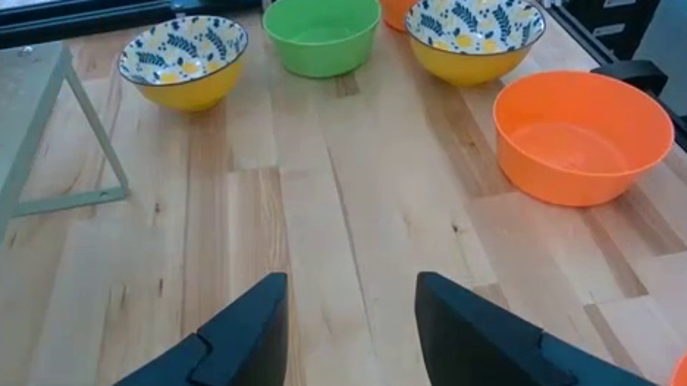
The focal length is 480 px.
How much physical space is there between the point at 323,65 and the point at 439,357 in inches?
16.03

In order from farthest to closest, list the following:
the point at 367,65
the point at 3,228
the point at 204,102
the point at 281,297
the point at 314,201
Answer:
the point at 367,65, the point at 204,102, the point at 314,201, the point at 3,228, the point at 281,297

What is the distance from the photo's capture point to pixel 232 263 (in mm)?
336

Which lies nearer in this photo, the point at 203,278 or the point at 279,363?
the point at 279,363

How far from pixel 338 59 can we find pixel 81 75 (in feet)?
0.964

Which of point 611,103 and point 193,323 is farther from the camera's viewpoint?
point 611,103

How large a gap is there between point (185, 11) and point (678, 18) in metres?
2.292

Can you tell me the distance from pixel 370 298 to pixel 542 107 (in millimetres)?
222

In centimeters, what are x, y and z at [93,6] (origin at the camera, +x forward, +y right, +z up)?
(60.8, -32.8, 24.4)

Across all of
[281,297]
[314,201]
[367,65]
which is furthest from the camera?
[367,65]

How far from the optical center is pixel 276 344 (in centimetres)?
8.7

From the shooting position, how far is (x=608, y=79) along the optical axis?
0.382 m

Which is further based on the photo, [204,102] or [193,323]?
[204,102]

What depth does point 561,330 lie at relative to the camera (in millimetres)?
292

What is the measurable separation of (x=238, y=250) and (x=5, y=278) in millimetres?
178

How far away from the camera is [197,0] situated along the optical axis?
22.71 inches

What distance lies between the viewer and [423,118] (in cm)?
43.4

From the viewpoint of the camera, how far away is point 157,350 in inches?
11.53

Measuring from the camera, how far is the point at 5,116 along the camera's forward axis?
24.6cm

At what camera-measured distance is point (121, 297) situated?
32.0cm

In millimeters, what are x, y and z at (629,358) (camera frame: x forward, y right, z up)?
(279, 164, -96)

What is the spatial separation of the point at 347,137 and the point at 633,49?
54.9 centimetres

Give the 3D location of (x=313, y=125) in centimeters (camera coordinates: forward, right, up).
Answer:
(43.6, -2.8, 6.1)
